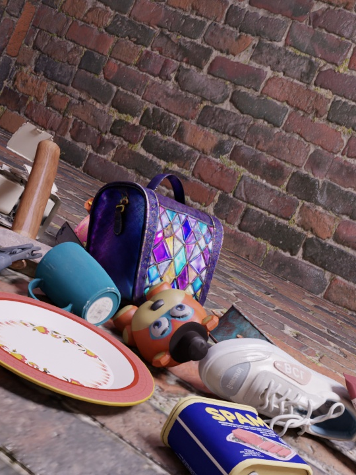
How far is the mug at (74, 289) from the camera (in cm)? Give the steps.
Edges: (37, 265), (120, 301)
Physical span ≈ 12.1 cm
Span in pixels = √((120 − 37)² + (301 − 265)²) = 90 px
Focal length ≈ 600 px
Distance from the camera = focal length × physical span ÷ span in pixels = 600 × 12.1 ÷ 90 = 80.7 cm
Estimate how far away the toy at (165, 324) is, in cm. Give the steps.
Edges: (129, 304), (198, 360)
Physical span ≈ 11.8 cm
Span in pixels = √((198 − 129)² + (360 − 304)²) = 89 px
Distance from the camera = focal length × physical span ÷ span in pixels = 600 × 11.8 ÷ 89 = 79.6 cm
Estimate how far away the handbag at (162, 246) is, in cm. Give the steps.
Edges: (85, 238), (222, 238)
Physical span ≈ 22.1 cm
Span in pixels = 222 − 85 = 137 px
Distance from the camera = focal length × physical span ÷ span in pixels = 600 × 22.1 ÷ 137 = 96.8 cm
